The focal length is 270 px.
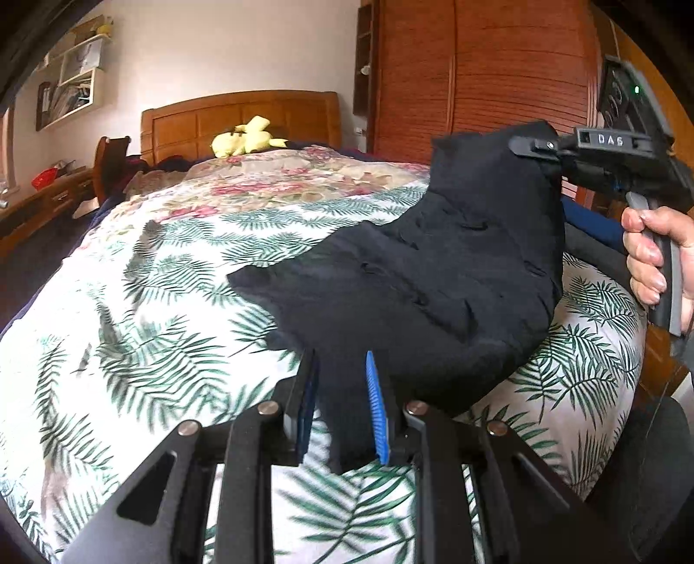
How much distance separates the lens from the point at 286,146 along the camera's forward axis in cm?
147.5

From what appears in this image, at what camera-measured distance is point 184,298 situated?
0.311m

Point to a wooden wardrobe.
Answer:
(477, 64)

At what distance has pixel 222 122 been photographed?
4.591 feet

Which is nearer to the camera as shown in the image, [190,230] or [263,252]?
[263,252]

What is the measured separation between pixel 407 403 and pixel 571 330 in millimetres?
330

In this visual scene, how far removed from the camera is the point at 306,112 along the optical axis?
5.343 ft

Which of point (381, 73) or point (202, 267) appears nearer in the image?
point (202, 267)

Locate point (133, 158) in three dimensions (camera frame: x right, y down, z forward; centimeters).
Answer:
(-136.1, -83.9, 115.0)

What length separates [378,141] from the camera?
157.6cm

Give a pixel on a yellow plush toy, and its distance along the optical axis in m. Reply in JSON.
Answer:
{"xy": [247, 138], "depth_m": 1.400}

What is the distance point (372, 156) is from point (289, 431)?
5.474 feet

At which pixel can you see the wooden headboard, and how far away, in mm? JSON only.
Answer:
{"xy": [242, 113], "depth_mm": 1438}

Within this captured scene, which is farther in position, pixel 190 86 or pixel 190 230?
pixel 190 86

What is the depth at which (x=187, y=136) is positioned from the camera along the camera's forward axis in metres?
1.326

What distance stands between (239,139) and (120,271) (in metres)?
1.403

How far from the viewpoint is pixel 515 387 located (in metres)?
0.198

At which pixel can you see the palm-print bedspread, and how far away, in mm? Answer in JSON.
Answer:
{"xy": [173, 304], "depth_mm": 299}

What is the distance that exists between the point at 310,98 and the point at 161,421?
210.8cm

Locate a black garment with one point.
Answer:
[434, 282]

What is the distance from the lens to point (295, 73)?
4.877ft

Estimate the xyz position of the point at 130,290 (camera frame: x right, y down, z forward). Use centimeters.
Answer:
(-32.1, 0.3, 30.3)
